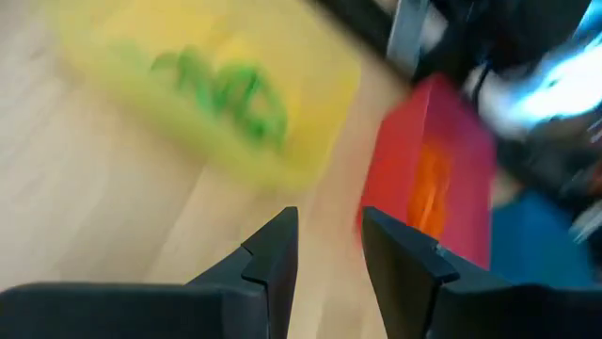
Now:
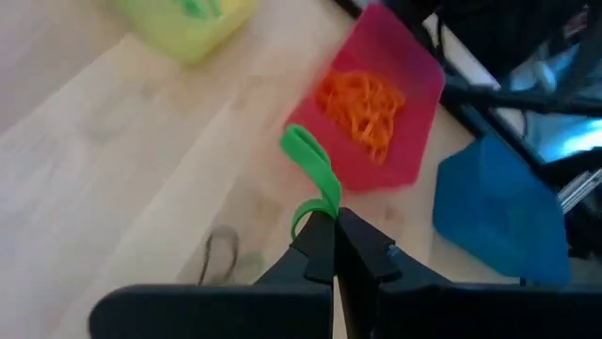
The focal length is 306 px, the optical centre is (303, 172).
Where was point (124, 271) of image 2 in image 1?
out of view
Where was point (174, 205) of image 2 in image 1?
out of view
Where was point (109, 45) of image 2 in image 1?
[179, 194]
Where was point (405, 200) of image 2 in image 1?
hidden
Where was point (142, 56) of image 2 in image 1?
[212, 195]
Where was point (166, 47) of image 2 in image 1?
[232, 176]
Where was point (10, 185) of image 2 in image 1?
out of view
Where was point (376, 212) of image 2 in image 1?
hidden
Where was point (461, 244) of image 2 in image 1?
hidden
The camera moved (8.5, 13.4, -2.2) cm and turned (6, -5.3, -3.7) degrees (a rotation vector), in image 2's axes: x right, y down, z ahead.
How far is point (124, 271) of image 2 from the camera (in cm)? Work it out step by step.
Same point in image 1: out of view, so can't triangulate
Depth: about 20.2 cm
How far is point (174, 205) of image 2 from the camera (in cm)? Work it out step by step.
Same point in image 1: out of view, so can't triangulate
Depth: about 23.0 cm
